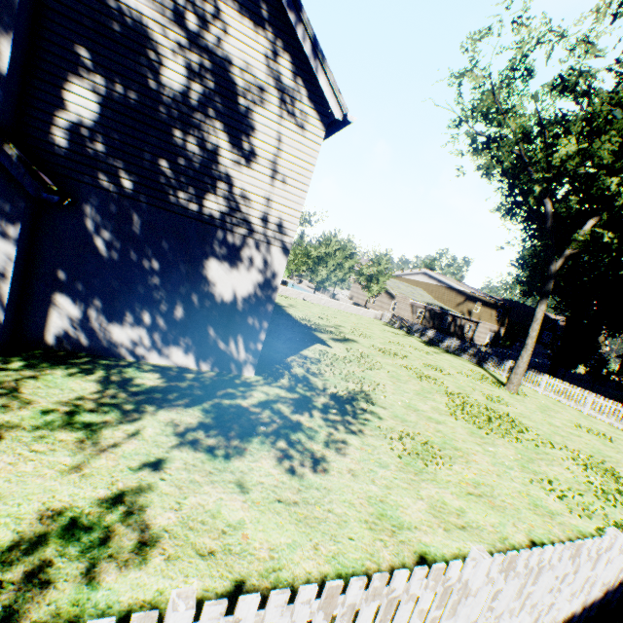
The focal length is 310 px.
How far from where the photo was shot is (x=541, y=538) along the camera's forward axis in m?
5.36

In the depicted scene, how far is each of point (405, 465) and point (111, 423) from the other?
5438 millimetres

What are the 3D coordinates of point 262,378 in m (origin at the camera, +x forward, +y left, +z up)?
(8.56, 1.35, -1.83)

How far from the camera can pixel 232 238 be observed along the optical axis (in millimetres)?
7453

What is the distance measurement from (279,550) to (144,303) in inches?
224

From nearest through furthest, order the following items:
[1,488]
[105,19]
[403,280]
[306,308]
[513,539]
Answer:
[1,488] → [513,539] → [105,19] → [306,308] → [403,280]

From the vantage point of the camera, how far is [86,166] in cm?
613

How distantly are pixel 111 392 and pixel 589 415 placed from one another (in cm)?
2365

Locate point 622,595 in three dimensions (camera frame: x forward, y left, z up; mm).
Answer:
(4273, -4267, -3893)

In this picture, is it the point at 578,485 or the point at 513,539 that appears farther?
the point at 578,485

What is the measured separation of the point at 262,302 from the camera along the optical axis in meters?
8.10

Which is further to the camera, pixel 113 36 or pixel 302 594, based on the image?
pixel 113 36

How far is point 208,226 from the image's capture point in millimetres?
7203

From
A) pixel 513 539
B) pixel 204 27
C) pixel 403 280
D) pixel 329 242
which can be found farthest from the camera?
pixel 403 280

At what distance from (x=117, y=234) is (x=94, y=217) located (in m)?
0.48

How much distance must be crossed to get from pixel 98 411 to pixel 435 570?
5.20 meters

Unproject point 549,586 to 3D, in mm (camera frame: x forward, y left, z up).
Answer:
(3309, -2528, -2921)

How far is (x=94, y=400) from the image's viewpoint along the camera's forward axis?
5.34m

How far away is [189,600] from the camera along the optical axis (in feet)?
5.61

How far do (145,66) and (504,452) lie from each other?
41.1ft

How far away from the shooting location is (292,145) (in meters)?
7.47

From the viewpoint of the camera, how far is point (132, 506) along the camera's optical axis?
362 centimetres

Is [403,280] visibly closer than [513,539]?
No
